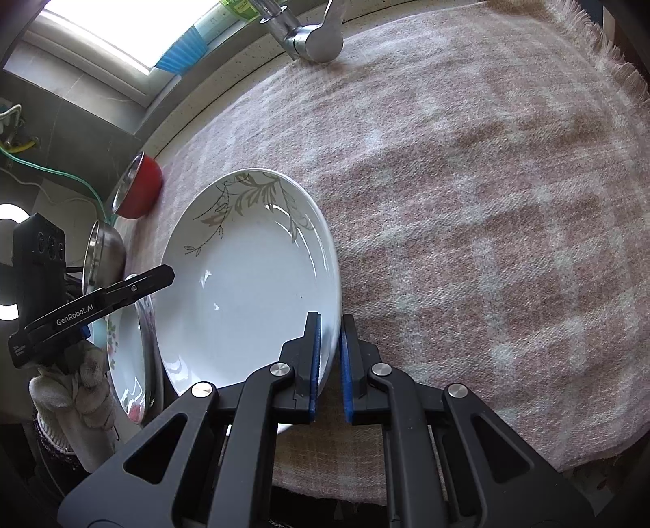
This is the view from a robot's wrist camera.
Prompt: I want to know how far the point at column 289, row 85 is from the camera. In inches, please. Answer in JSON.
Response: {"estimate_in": 9}

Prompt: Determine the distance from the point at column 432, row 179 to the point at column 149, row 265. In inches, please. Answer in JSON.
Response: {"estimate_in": 13}

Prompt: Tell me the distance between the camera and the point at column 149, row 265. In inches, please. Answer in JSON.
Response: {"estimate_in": 11}

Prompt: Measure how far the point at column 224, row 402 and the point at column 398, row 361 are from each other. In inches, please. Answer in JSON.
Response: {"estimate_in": 4}

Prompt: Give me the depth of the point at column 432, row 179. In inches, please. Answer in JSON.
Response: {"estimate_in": 5}

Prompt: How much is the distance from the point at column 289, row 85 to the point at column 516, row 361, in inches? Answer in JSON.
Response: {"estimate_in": 12}

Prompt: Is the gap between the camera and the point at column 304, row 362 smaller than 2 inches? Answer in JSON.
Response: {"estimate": false}

